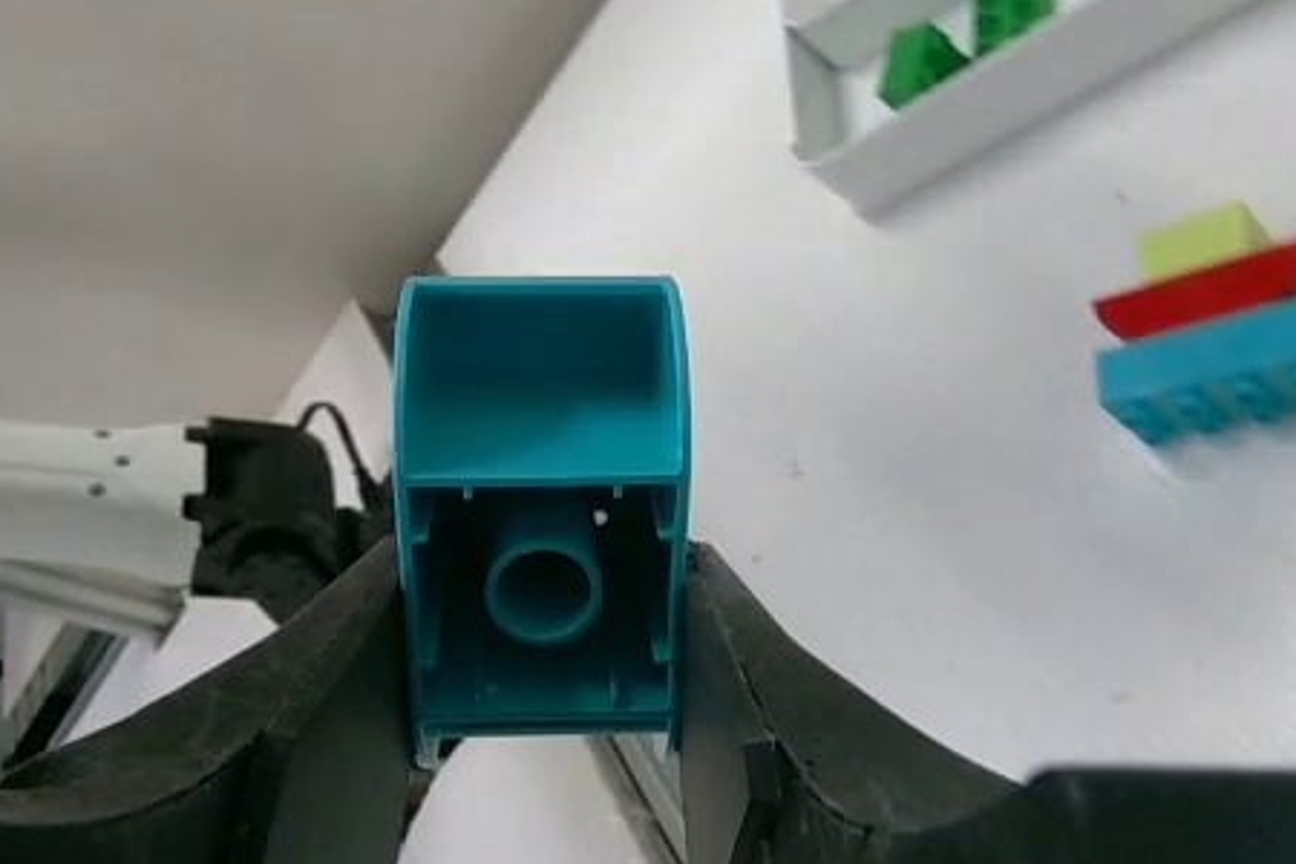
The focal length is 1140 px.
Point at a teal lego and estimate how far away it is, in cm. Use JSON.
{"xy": [540, 387], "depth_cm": 13.0}
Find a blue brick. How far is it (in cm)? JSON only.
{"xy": [1262, 364], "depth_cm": 31.5}
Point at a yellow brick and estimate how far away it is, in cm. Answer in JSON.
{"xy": [1216, 234], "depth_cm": 33.9}
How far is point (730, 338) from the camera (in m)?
0.533
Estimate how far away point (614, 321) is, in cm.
13.0
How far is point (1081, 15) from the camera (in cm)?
39.9
